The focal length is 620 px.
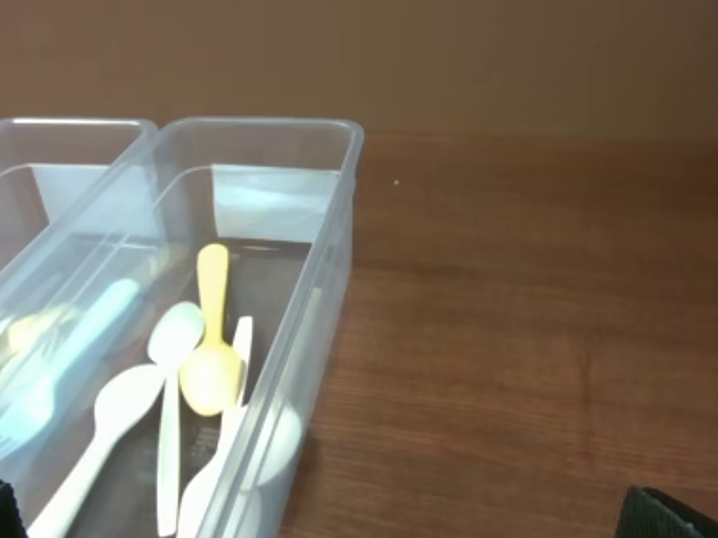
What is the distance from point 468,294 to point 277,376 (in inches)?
8.05

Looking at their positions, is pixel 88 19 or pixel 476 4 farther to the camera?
pixel 88 19

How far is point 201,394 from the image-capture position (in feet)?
1.03

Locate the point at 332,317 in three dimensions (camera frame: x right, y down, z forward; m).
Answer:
(-0.016, 0.028, 0.357)

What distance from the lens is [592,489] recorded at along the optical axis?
0.28m

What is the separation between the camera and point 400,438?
1.005ft

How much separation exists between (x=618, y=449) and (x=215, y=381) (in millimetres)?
203

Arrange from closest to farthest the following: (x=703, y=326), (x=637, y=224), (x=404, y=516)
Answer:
(x=404, y=516)
(x=703, y=326)
(x=637, y=224)

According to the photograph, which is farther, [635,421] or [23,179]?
[23,179]

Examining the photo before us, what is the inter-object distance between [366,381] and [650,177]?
32.8 centimetres

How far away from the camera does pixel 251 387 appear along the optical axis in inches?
13.16

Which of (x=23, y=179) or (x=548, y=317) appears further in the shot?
(x=23, y=179)

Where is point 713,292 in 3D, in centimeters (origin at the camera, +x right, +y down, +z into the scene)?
(22.1, 1.5, 39.7)

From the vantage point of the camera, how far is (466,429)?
12.22 inches

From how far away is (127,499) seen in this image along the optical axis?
27.5 centimetres

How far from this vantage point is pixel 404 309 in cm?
38.9

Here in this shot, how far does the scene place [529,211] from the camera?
48.1 cm

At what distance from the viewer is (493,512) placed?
10.72 inches

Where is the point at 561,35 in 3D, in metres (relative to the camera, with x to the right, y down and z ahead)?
(0.170, -0.197, 0.535)

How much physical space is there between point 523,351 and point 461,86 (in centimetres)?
30.6

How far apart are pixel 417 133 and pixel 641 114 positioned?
7.81 inches

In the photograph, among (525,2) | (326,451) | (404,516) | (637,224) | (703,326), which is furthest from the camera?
(525,2)

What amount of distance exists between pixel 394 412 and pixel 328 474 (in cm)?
5.1
